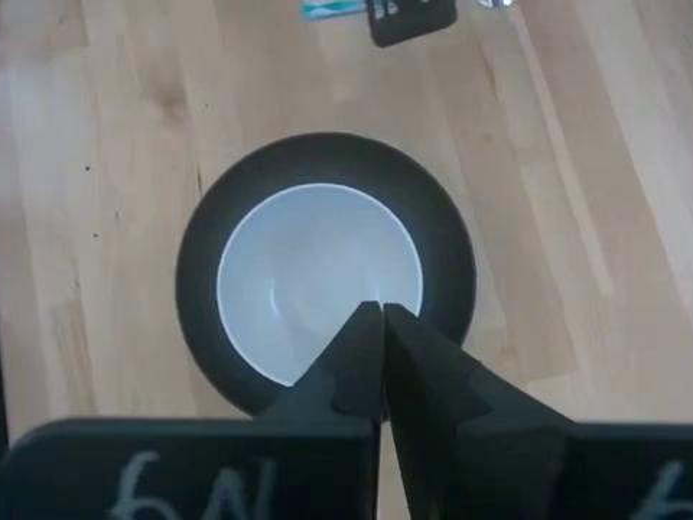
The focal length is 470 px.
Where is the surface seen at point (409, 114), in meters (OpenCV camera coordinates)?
(0.058, -0.135, 0.438)

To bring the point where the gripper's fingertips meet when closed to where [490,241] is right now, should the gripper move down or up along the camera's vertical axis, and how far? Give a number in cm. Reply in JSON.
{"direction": "up", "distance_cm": 3.4}

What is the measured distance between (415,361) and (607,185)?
40.6 centimetres

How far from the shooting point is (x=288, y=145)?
15.71 inches

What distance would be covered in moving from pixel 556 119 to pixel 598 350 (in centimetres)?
20.5

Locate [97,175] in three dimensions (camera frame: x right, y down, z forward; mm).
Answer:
(-248, -84, 458)

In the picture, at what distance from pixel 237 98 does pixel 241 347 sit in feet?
0.84

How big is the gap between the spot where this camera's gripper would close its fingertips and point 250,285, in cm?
26.8

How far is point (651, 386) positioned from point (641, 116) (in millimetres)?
232

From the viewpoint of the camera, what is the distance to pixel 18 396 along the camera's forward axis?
43.2 centimetres

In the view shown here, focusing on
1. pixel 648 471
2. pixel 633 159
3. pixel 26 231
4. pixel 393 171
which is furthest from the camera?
pixel 26 231

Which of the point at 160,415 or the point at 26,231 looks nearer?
the point at 160,415

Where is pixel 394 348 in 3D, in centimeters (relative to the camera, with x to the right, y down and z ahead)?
(0.9, 1.6, 8.8)

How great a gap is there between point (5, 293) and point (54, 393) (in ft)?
0.37

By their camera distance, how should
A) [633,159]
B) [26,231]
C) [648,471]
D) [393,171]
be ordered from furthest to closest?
[26,231] → [633,159] → [393,171] → [648,471]

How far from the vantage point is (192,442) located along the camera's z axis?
3.4cm

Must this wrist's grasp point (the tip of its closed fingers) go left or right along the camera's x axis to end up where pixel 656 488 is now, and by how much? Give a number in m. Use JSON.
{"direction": "right", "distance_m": 0.017}

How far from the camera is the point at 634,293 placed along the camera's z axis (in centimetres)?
39.8

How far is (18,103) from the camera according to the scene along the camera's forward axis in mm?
479

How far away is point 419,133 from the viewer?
0.43 meters

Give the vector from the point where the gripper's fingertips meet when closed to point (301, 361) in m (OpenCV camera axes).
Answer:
(-0.043, 0.060, 0.253)

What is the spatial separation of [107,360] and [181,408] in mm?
85

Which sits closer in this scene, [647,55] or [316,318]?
[316,318]

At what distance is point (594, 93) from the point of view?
0.42m

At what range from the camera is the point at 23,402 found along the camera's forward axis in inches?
16.96

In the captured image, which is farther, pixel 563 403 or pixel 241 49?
pixel 241 49

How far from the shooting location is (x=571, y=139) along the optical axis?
421 millimetres
